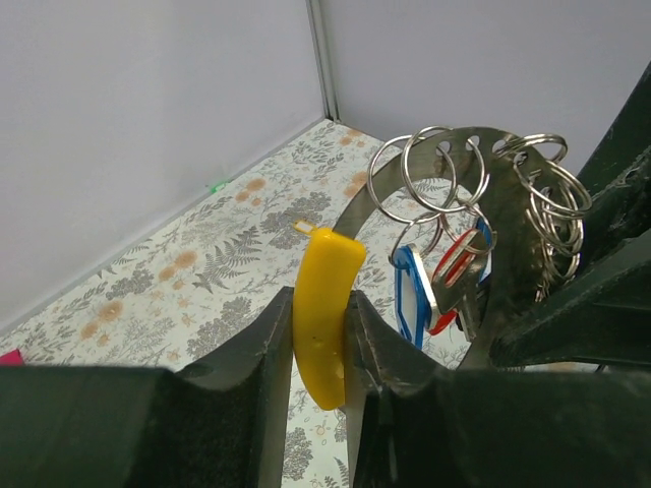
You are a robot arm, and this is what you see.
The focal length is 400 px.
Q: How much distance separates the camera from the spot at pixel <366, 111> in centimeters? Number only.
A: 90.4
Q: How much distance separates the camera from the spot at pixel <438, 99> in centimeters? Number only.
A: 74.4
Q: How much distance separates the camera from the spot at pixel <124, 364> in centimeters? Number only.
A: 58.0
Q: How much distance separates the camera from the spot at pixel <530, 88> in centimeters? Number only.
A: 61.1
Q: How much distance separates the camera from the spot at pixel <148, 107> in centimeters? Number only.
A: 67.8
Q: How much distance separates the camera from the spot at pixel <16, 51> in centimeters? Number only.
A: 52.6
